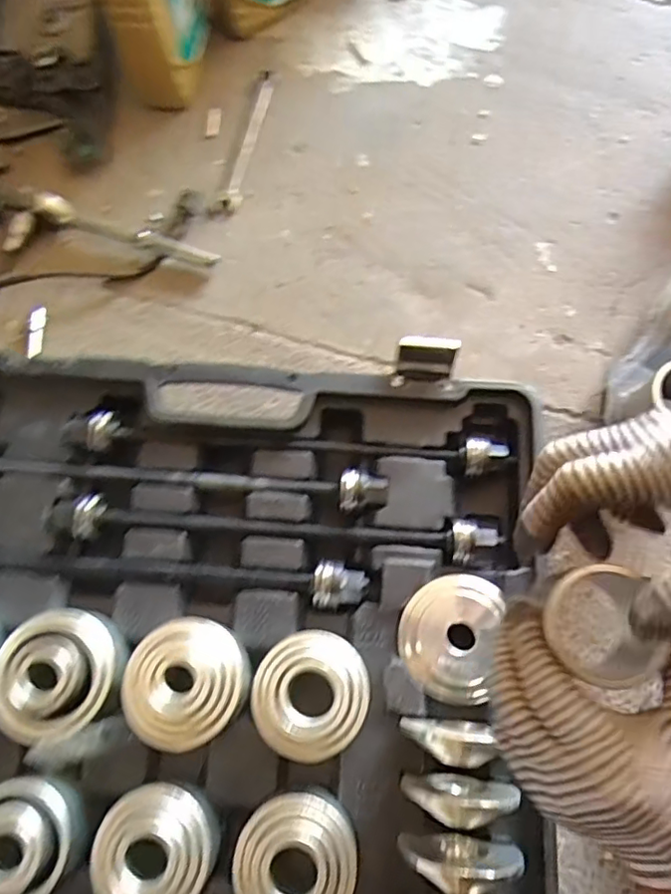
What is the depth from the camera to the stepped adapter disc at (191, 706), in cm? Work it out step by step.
Opposite edges: (183, 617), (183, 753)
Real span parallel to the image plane ~ 9.2 cm
Span in pixels = 753 - 617 = 136 px
Focal length ~ 600 px
Distance from the camera = focal length * real span / span in pixels = 600 * 9.2 / 136 = 40.6 cm
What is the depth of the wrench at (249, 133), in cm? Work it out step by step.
Opposite edges: (272, 73), (225, 212)
Real span parallel to the image plane ~ 15.4 cm
Span in pixels = sqrt((272 - 225)**2 + (212 - 73)**2) = 147 px
Distance from the camera = focal length * real span / span in pixels = 600 * 15.4 / 147 = 62.9 cm
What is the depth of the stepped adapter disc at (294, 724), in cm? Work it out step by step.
Opposite edges: (310, 630), (310, 764)
Real span parallel to the image plane ~ 9.2 cm
Span in pixels = 764 - 630 = 134 px
Distance from the camera = focal length * real span / span in pixels = 600 * 9.2 / 134 = 41.2 cm
